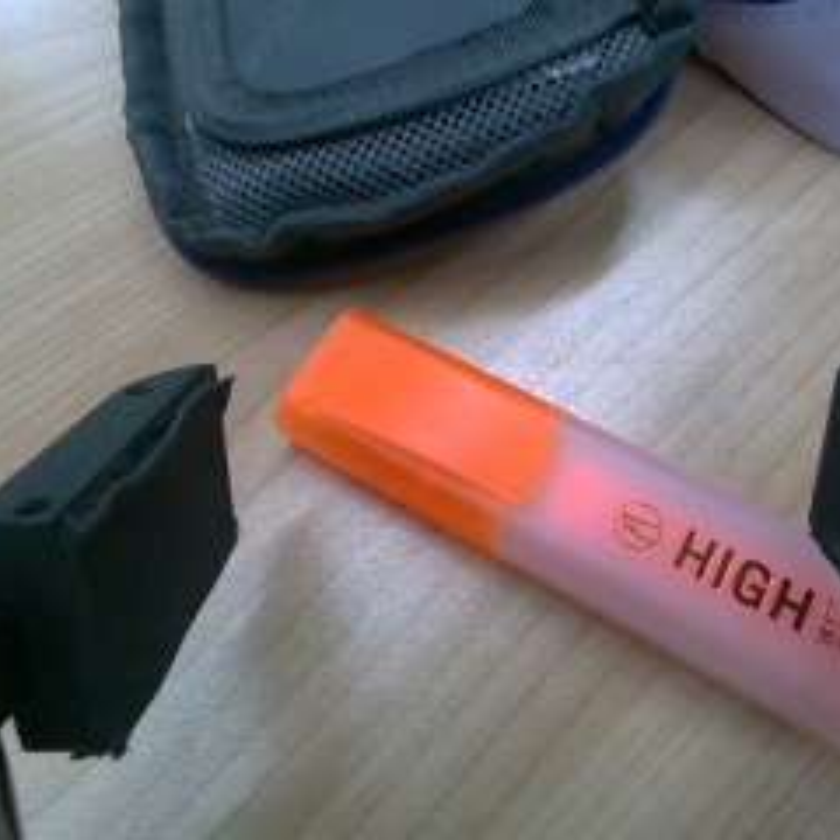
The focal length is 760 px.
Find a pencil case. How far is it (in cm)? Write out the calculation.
Position in the image: (348, 127)
Edges: (131, 141), (631, 141)
Size in pixels = 631 - 131 = 500 px
Physical size: about 9.1 cm
Distance from the camera = focal length * physical size / size in pixels = 760 * 9.1 / 500 = 13.8 cm
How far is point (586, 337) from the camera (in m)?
0.135
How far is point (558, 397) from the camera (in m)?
0.130
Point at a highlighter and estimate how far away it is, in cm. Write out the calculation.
Position in the image: (694, 568)
Edges: (663, 648), (746, 502)
Size in pixels = sqrt((746 - 663)^2 + (648 - 502)^2) = 168 px
Physical size: about 2.4 cm
Distance from the camera = focal length * physical size / size in pixels = 760 * 2.4 / 168 = 10.9 cm
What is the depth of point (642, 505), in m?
0.108
